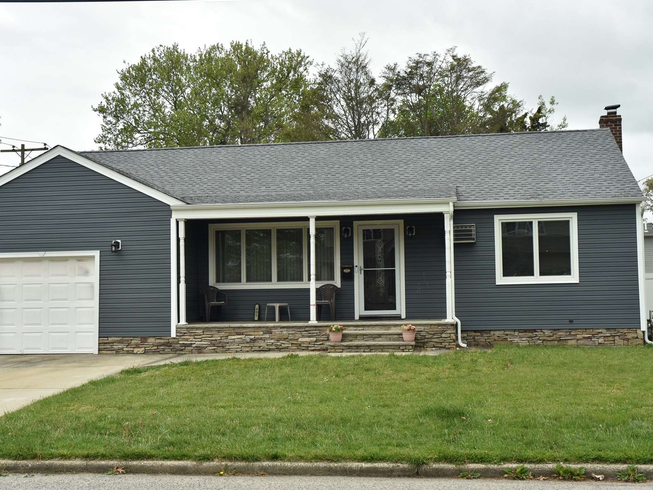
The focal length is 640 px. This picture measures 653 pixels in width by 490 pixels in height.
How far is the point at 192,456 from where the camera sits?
5345mm

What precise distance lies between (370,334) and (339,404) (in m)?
5.24

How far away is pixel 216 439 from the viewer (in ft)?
18.8

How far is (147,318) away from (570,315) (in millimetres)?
8594

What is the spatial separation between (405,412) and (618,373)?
3.94m

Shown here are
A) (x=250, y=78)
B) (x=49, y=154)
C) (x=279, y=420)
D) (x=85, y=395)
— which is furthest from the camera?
(x=250, y=78)

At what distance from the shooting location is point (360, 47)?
103 ft

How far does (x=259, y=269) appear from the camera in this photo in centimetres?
1433

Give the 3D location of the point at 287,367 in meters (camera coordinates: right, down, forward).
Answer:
(-0.60, 1.90, 9.81)

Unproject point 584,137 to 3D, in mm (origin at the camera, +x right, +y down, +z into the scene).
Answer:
(6251, -2606, 15503)

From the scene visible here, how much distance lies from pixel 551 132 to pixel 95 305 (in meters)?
11.4

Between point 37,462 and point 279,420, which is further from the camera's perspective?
point 279,420

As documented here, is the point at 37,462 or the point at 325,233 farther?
the point at 325,233

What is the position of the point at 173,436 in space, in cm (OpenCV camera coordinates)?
(-140, 175, 579)

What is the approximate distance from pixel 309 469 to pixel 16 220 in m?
10.5

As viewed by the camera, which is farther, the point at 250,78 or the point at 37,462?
the point at 250,78

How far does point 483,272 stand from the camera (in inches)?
523

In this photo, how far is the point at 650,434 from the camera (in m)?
5.58

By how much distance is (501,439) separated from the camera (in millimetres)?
5547

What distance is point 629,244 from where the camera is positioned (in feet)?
42.5

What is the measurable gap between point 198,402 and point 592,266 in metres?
9.05

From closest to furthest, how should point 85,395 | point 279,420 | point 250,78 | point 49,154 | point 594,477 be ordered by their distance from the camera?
point 594,477 < point 279,420 < point 85,395 < point 49,154 < point 250,78

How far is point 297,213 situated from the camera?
42.0 feet
